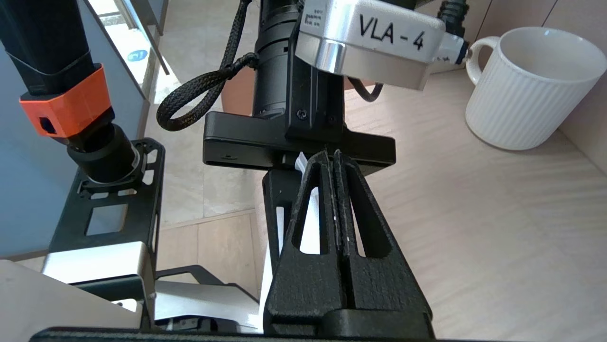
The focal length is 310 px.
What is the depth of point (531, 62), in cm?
32.7
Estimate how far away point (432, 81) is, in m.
0.420
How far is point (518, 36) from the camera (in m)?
0.315
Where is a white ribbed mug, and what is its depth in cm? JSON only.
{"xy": [526, 90], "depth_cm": 28.2}
